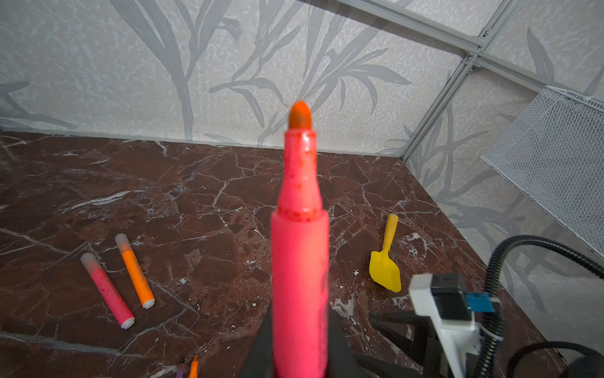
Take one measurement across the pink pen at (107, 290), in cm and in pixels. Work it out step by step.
True size ≈ 13.4 cm
Endpoints: (83, 253), (130, 326)
Apparent size = √((130 - 83)² + (326 - 253)²) = 87 px
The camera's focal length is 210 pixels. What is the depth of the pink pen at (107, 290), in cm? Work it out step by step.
Depth = focal length × true size / apparent size = 210 × 13.4 / 87 = 32.3 cm
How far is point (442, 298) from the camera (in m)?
0.193
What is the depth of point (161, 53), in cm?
46.6
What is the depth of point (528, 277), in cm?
55.3
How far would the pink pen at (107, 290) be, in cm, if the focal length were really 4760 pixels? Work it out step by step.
Depth = focal length × true size / apparent size = 4760 × 13.4 / 87 = 733.1 cm
